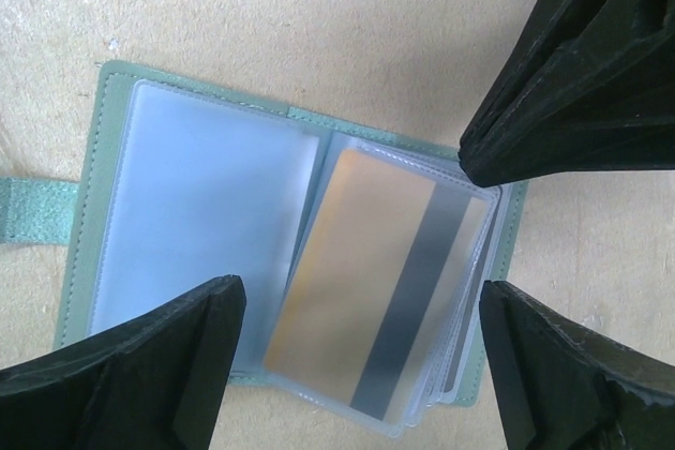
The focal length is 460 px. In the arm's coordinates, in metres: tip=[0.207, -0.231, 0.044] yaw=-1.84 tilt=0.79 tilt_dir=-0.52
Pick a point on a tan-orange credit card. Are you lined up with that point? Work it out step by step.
Tan-orange credit card: pixel (353, 264)
Spot straight below the gripper: (354, 280)
Offset right in the image ~ 0.000 m
Offset up in the image ~ 0.006 m
Image right, in the arm's axes = (cos(yaw), sin(yaw)) = (cos(-1.84), sin(-1.84)) = (-0.266, -0.964)
Image up, in the arm's axes = (-sin(yaw), cos(yaw)) = (0.964, -0.266)
Move = offset right * image right + offset up * image up = 0.000 * (-0.266, -0.964) + 0.006 * (0.964, -0.266) = (0.006, -0.002) m
Target = tip + move = (0.207, -0.231) + (0.006, -0.002) = (0.213, -0.233) m
Distance to move = sqrt(0.006**2 + (-0.002)**2) = 0.006 m
Lined up (within 0.02 m)? 0.006 < 0.02, so yes
